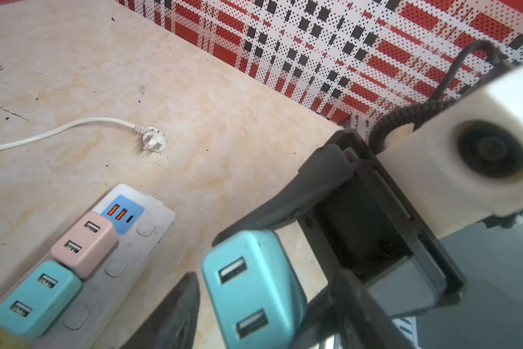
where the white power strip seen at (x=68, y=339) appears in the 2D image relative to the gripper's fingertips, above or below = below
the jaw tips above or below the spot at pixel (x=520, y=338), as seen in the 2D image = above
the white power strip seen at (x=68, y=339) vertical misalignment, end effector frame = 12cm down
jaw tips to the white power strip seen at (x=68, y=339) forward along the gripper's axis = 4cm
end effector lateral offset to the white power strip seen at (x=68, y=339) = 16cm to the left
